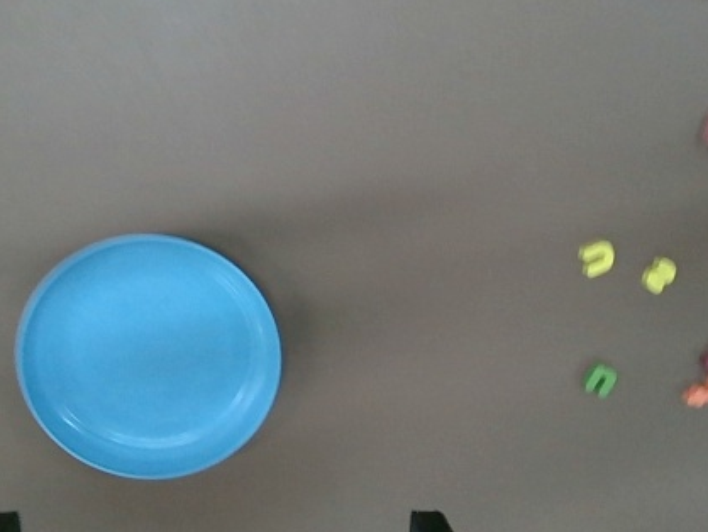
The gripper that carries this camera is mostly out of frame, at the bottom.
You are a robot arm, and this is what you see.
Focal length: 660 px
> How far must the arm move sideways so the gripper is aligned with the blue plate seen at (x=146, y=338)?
7.8 centimetres to the left.
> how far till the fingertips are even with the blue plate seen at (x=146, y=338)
34.9 centimetres.
